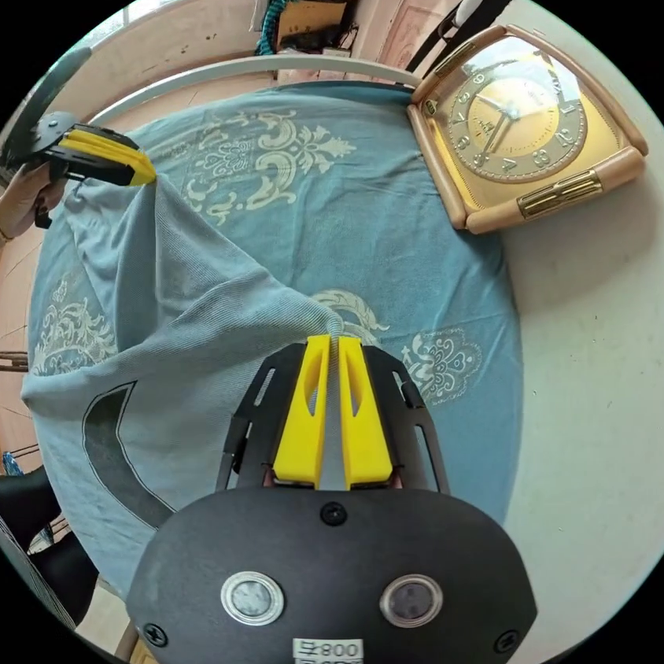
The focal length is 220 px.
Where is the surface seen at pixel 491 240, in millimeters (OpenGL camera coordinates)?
(315, 187, -352)

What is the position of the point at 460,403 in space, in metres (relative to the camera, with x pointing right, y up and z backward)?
(0.211, -0.116, -0.314)

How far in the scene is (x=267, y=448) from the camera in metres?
0.063

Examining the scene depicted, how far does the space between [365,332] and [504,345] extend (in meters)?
0.277

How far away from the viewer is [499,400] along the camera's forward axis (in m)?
0.325

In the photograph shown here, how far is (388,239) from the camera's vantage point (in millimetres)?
326

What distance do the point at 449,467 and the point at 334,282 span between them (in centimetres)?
35.8

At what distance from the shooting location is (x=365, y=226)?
1.060 feet

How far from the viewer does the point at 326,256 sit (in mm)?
310

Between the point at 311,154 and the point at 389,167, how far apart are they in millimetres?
144

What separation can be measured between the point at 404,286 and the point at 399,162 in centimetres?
26.4

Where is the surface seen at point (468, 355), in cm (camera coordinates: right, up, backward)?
(22.6, -3.6, -32.4)

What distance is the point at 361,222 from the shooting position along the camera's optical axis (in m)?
0.323

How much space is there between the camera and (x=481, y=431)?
0.314 meters

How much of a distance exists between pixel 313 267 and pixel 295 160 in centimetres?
21.4

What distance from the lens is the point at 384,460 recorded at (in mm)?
60

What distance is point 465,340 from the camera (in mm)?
325

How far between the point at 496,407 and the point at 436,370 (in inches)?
6.39
